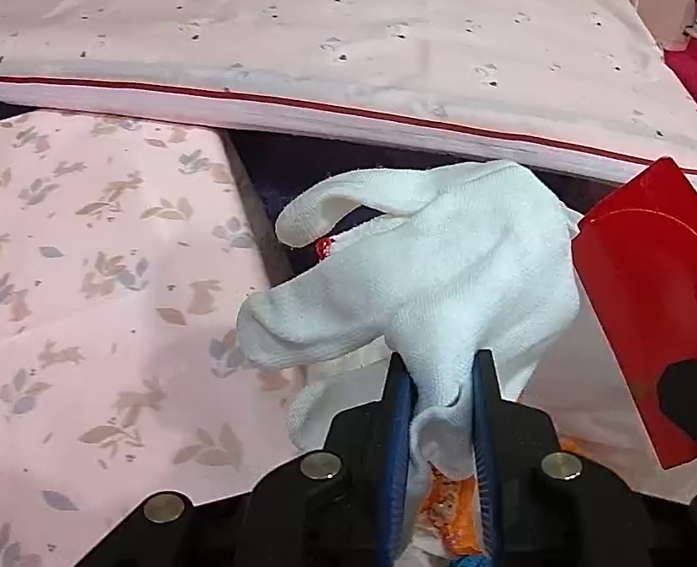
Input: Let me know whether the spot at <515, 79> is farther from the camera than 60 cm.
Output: No.
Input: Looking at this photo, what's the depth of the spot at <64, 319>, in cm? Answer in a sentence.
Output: Looking through the camera, the spot at <64, 319> is about 26.6 cm away.
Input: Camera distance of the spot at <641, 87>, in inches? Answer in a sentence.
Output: The z-distance from the camera to the spot at <641, 87> is 15.9 in.
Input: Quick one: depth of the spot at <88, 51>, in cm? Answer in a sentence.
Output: Looking through the camera, the spot at <88, 51> is about 35.7 cm away.
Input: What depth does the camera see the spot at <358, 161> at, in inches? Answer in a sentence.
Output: The estimated depth of the spot at <358, 161> from the camera is 16.0 in.
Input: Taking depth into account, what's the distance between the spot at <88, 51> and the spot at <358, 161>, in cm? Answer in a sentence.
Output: A straight line from the spot at <88, 51> to the spot at <358, 161> would be 24.8 cm long.
